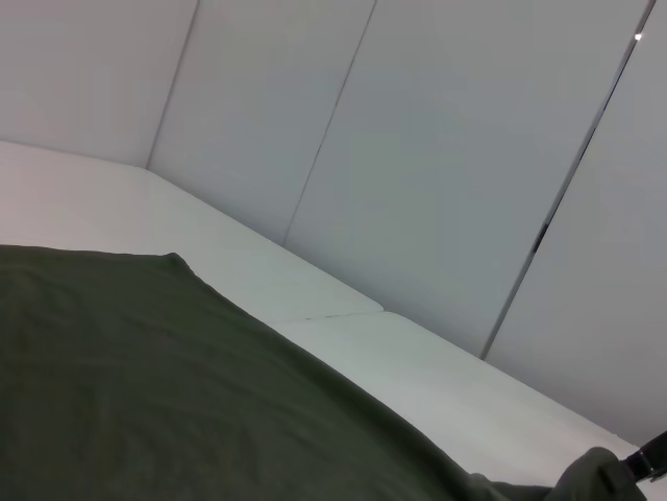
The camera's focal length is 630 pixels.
Query: I need to know: is the spot at (x=560, y=436) over 120 centimetres from the camera?
A. No
B. Yes
Result: A
Query: What depth does the camera see the spot at (x=239, y=431) at?
A. 31.2 centimetres
B. 63.7 centimetres
C. 44.5 centimetres
D. 91.0 centimetres
Result: C
Query: Work out how far the spot at (x=560, y=436) is from the spot at (x=208, y=312).
A. 184.7 centimetres
B. 86.7 centimetres
C. 393.5 centimetres
D. 40.7 centimetres
Result: D
Query: which is nearer, the spot at (x=359, y=381) or the spot at (x=140, y=207)
A. the spot at (x=359, y=381)
B. the spot at (x=140, y=207)
Result: A
Query: Give me the difference in range between the spot at (x=647, y=191) and the spot at (x=208, y=312), the first being farther.
A. 29.8 centimetres
B. 17.5 centimetres
Result: B
